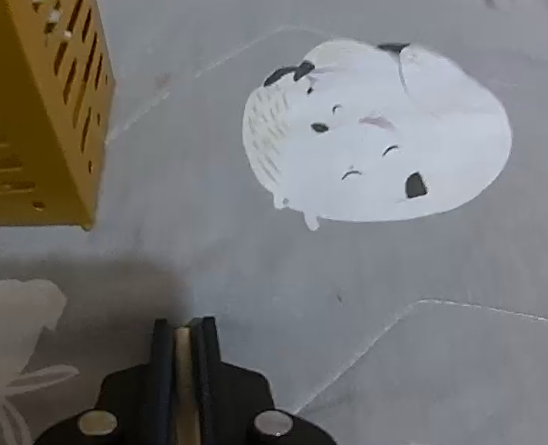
Question: Pick the nearer of the spot at (316, 391) and the spot at (340, 260).
Answer: The spot at (316, 391).

Question: The spot at (340, 260) from the spot at (144, 417), distance? No need to be exact.
Answer: Approx. 8 centimeters.

Question: What's the z-distance of the spot at (359, 140) from the camera? No need to be exact.
Answer: Approx. 17 centimeters.

Question: Which of these is closer to the viewer: the spot at (144, 417) or the spot at (294, 287)?
Answer: The spot at (144, 417).

Question: Does the spot at (267, 298) fall at a range of less than 33 centimeters from the camera? Answer yes or no.
Answer: Yes.

Question: How far does the spot at (14, 78) lie from the point of view of this shot? No need to be exact.
Answer: Approx. 9 centimeters.

Question: Please compute the straight-line distance between the spot at (316, 391) and the spot at (294, 287). No need to be exact.
Answer: Approx. 3 centimeters.

